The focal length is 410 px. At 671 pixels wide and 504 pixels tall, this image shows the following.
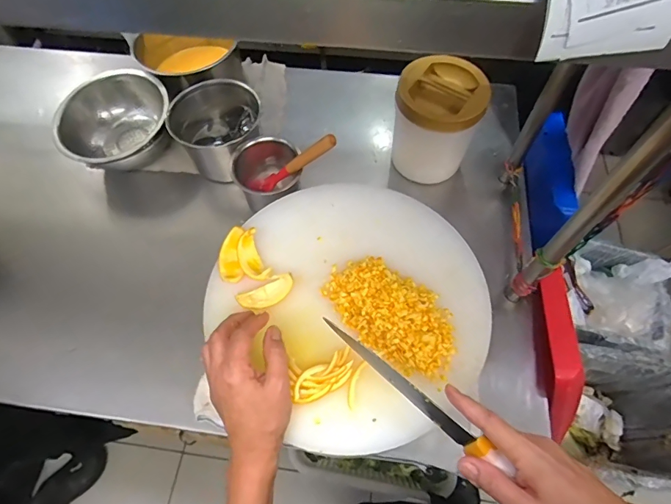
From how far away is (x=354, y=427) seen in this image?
0.46 meters

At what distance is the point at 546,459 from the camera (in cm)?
36.3

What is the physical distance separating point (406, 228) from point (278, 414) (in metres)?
0.31

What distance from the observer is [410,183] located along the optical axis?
75.5 cm

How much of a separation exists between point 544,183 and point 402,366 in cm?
41.3

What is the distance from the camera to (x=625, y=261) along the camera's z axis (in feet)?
3.58

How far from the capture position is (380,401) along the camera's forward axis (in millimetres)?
472

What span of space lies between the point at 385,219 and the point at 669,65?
0.37m

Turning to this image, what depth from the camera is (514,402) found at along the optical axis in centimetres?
59.3

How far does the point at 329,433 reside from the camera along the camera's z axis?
1.498 ft

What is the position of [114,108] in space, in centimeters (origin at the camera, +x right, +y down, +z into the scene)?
(-42.1, -27.3, 77.6)

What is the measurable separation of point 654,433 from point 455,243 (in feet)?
2.69

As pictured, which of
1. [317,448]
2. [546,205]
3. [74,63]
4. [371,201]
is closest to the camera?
[317,448]

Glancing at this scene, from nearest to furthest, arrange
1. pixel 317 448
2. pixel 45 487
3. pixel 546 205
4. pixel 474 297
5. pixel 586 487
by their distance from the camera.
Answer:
pixel 586 487 → pixel 317 448 → pixel 474 297 → pixel 546 205 → pixel 45 487

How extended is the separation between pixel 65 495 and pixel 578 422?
4.953 ft

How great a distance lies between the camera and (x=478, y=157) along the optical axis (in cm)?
79.1

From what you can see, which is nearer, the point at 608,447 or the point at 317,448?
the point at 317,448

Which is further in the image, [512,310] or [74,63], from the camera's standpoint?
[74,63]

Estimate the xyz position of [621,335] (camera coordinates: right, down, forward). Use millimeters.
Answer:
(679, 198, 969)

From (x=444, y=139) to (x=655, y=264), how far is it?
2.497 ft

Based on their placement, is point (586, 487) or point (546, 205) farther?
point (546, 205)

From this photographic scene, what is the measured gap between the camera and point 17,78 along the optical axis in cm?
99.3

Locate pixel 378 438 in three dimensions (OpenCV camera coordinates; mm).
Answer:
(48, 208, 455)
